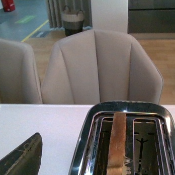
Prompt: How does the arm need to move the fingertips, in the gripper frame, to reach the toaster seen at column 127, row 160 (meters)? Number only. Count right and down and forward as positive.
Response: (0.019, 0.139, 0.114)

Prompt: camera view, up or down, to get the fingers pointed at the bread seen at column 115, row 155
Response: down

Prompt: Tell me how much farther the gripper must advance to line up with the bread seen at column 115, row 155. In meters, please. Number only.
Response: 0.096

